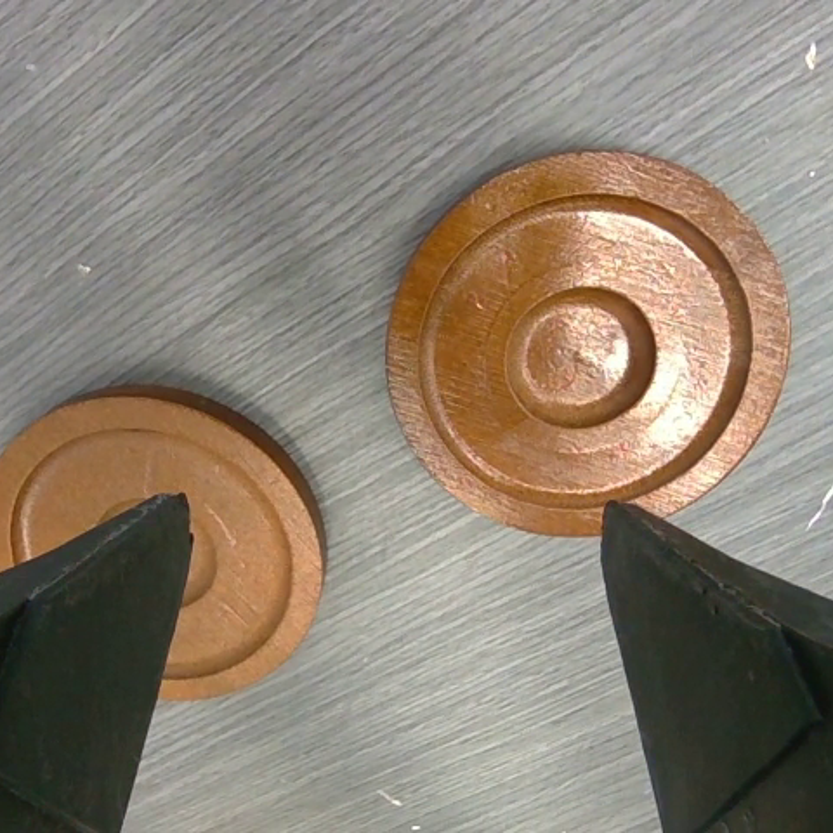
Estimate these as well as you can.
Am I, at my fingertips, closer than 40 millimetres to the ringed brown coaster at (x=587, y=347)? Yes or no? no
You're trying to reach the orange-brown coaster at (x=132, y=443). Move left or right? left
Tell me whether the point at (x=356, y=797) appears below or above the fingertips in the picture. below
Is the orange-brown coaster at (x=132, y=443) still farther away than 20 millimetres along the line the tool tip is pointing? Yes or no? yes
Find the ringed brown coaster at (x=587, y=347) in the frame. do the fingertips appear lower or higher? lower
